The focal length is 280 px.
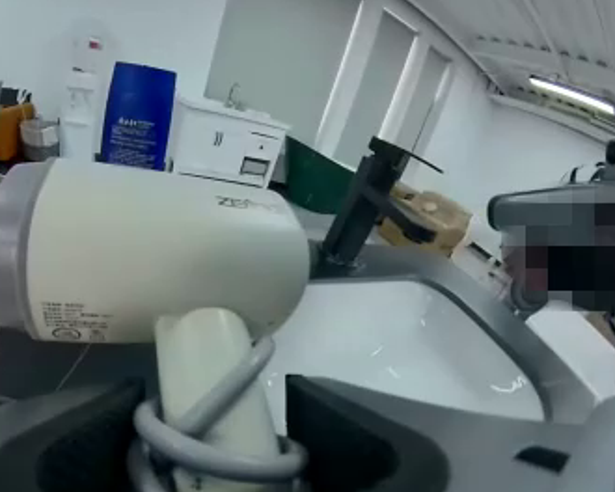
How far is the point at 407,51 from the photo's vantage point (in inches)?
135.46

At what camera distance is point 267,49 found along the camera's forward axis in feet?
8.29

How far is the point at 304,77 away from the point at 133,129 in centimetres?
326.0

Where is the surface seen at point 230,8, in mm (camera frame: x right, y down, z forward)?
(-556, -2240, 2113)

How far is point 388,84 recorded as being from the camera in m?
3.57

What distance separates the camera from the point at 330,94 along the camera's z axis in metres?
3.20

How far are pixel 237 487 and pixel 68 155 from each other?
2.64 meters

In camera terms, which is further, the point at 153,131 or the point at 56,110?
the point at 56,110

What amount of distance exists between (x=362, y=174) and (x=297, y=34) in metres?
3.06

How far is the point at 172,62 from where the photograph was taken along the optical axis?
80.49 inches

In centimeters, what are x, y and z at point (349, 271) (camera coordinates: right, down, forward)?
(5.7, 3.4, 39.7)

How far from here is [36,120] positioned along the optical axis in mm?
1441

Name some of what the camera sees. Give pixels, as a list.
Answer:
- grey cord (205,446)

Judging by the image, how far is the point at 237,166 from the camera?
246.4 cm

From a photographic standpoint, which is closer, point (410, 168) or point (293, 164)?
point (293, 164)

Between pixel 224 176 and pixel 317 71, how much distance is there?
1.69m

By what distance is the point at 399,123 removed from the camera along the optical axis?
12.662 ft

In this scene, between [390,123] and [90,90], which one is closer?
[90,90]
